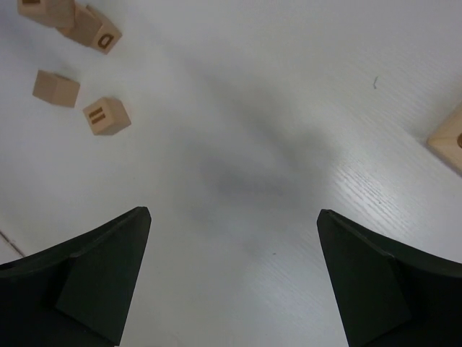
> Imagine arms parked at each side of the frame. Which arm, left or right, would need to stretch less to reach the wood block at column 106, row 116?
Left
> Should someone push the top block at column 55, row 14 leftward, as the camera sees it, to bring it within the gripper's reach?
No
